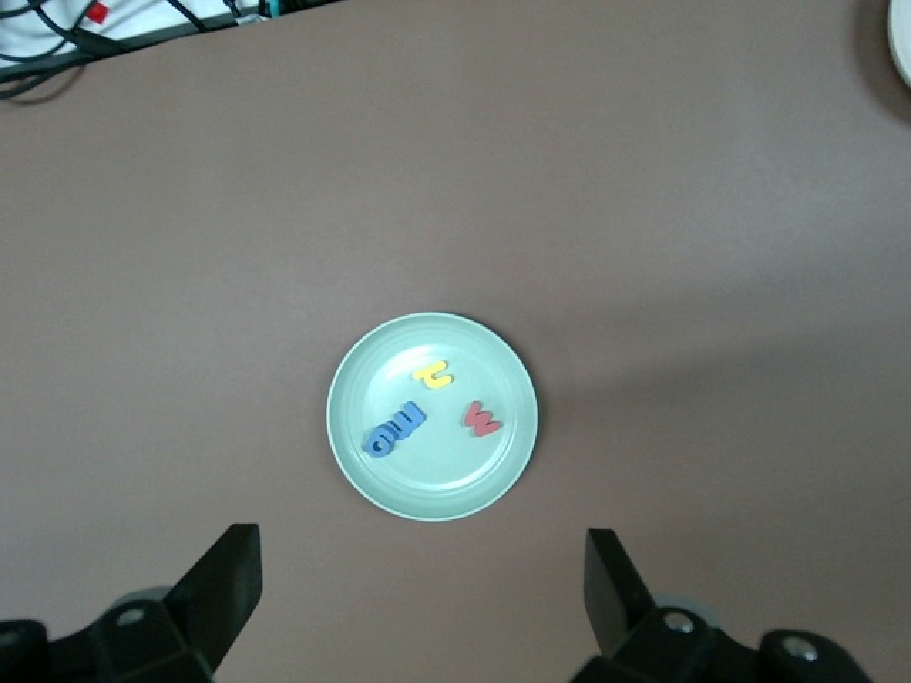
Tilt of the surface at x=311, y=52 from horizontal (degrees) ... 0 degrees
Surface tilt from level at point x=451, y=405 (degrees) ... 0 degrees
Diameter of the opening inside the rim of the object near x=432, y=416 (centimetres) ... 19 centimetres
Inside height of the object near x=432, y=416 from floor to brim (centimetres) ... 2 centimetres
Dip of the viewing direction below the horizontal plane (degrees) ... 86 degrees
